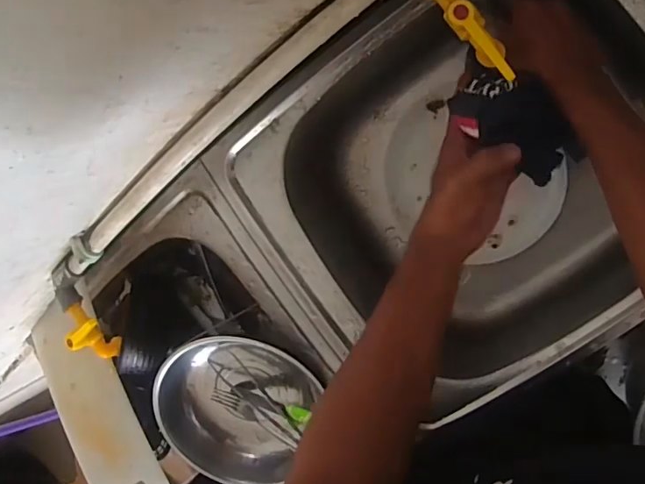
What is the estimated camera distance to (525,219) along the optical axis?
0.62 m

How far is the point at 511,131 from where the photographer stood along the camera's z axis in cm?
42.7

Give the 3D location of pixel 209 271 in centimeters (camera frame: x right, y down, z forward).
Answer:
(-15.4, 4.2, 72.3)

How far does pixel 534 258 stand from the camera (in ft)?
2.07

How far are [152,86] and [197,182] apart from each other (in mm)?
234

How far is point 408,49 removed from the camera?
2.069ft

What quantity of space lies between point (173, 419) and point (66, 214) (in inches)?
11.63

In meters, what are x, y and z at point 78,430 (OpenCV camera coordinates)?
(-0.366, 0.278, 0.699)

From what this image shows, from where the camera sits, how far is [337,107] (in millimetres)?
617

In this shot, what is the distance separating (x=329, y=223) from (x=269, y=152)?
4.33 inches

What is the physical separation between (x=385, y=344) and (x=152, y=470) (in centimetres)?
39.0

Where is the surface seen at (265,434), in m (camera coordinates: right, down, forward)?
(-0.082, 0.250, 0.673)

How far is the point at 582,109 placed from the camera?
0.39 m

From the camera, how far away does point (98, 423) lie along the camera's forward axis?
66.1 centimetres

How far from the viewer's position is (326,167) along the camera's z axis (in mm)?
629

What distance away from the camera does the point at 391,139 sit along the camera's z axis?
646mm
